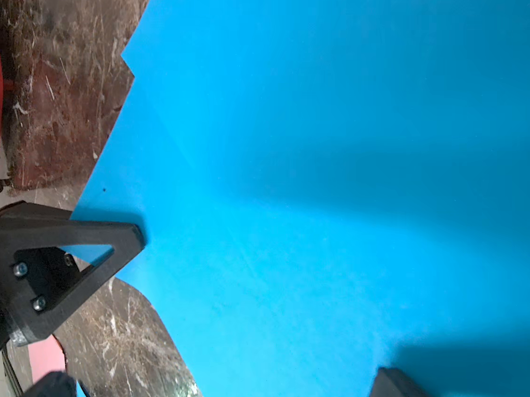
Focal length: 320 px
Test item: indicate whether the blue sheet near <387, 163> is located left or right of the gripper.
I'd say right.
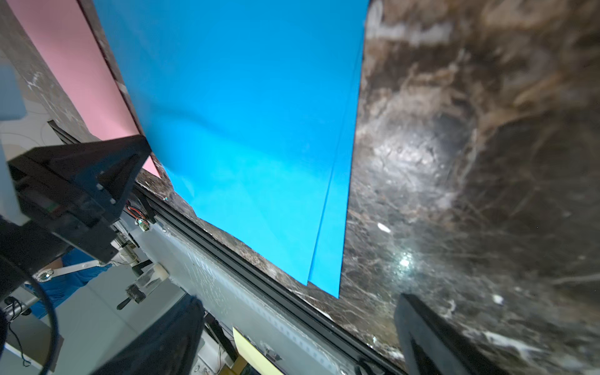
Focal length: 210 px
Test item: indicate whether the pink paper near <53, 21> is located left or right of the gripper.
I'd say left.
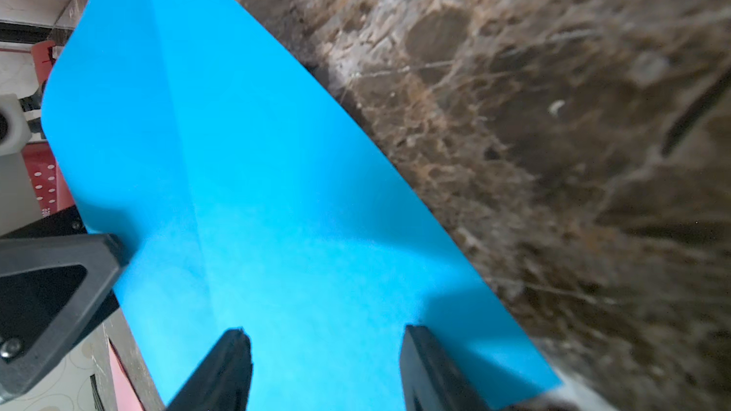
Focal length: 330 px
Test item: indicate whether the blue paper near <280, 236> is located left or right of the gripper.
I'd say left.
